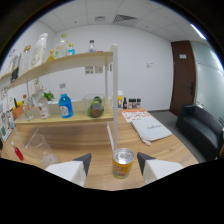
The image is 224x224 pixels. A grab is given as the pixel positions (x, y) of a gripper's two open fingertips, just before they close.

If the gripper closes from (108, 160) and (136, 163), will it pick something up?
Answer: Yes

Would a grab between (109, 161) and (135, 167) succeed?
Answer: Yes

